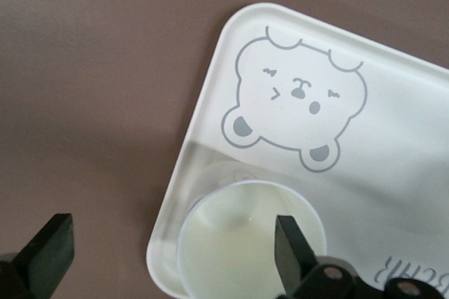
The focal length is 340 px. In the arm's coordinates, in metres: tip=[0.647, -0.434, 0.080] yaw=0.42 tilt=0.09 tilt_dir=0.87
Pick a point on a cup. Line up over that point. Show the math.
Cup: at (251, 281)
Spot straight below the gripper: (172, 188)
Offset right in the picture ≈ 0.050 m
Offset up in the picture ≈ -0.059 m
Picture right, in the arm's axes = (cos(yaw), sin(yaw)) = (cos(0.42), sin(0.42)) = (0.913, 0.408)
Picture up, in the arm's axes = (-sin(yaw), cos(yaw)) = (-0.408, 0.913)
Move = offset right × picture right + offset up × picture up = 0.050 × (0.913, 0.408) + (-0.059) × (-0.408, 0.913) = (0.070, -0.033) m
Target = tip + move = (0.647, -0.434) + (0.070, -0.033) = (0.717, -0.467) m
Distance to move = √(0.070² + (-0.033)²) = 0.077 m
Lined up before moving (within 0.02 m)? 0.077 ≥ 0.02, so no
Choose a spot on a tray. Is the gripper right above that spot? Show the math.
Tray: at (351, 122)
Spot straight below the gripper: (172, 188)
Offset right in the picture ≈ 0.135 m
Offset up in the picture ≈ 0.042 m
Picture right, in the arm's axes = (cos(yaw), sin(yaw)) = (cos(0.42), sin(0.42)) = (0.913, 0.408)
Picture up, in the arm's axes = (-sin(yaw), cos(yaw)) = (-0.408, 0.913)
Move = offset right × picture right + offset up × picture up = 0.135 × (0.913, 0.408) + 0.042 × (-0.408, 0.913) = (0.106, 0.093) m
Target = tip + move = (0.647, -0.434) + (0.106, 0.093) = (0.753, -0.341) m
Distance to move = √(0.106² + 0.093²) = 0.141 m
Lined up (within 0.02 m)? 0.141 ≥ 0.02, so no
